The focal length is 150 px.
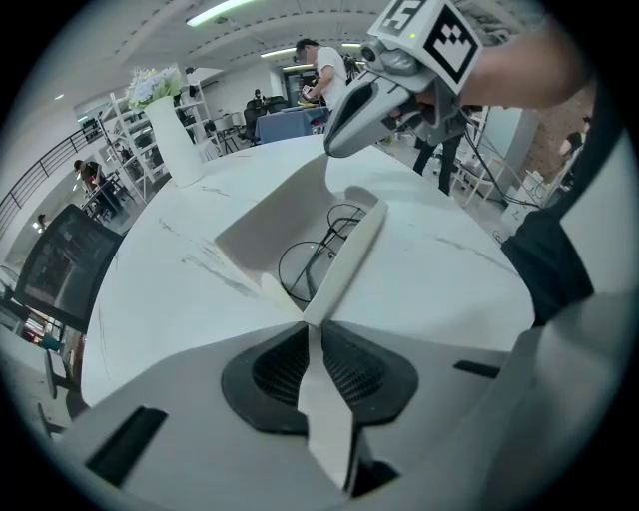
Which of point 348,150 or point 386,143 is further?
point 386,143

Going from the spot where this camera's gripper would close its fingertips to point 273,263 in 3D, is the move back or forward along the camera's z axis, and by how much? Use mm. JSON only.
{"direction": "forward", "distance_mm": 44}

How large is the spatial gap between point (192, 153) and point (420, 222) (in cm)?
53.1

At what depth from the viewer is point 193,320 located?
0.117m

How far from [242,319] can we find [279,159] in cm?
36.6

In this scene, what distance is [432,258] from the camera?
14.4 centimetres

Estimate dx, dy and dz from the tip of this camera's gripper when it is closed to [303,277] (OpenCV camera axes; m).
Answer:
(-0.022, -0.027, 0.032)

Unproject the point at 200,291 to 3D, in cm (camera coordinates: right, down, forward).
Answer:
(-12.7, 4.5, 13.6)

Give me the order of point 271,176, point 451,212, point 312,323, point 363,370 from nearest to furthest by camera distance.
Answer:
1. point 363,370
2. point 312,323
3. point 451,212
4. point 271,176

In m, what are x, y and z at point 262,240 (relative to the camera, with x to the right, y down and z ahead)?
(-0.057, -0.011, 0.151)

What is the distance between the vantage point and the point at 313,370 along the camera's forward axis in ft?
0.312

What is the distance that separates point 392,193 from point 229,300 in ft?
0.877

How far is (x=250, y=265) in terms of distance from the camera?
0.147m

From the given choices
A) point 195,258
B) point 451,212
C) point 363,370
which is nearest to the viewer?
point 363,370

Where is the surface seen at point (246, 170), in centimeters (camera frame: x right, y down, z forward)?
(-17.0, -19.3, 31.5)

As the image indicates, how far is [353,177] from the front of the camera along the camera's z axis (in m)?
0.255

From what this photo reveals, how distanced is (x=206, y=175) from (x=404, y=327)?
1.739 ft

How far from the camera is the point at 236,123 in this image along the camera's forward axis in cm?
351.8

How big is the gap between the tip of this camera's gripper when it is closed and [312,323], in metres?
0.021

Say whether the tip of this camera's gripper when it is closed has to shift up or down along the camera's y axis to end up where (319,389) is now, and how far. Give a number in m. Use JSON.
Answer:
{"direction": "down", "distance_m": 0.048}

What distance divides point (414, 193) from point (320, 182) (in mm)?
163

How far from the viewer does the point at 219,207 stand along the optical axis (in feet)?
0.748

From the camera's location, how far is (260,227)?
0.147m

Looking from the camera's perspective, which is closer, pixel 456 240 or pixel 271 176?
pixel 456 240

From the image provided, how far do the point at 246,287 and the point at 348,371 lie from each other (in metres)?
0.115

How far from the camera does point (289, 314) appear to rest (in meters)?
0.121

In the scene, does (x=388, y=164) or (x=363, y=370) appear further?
(x=388, y=164)
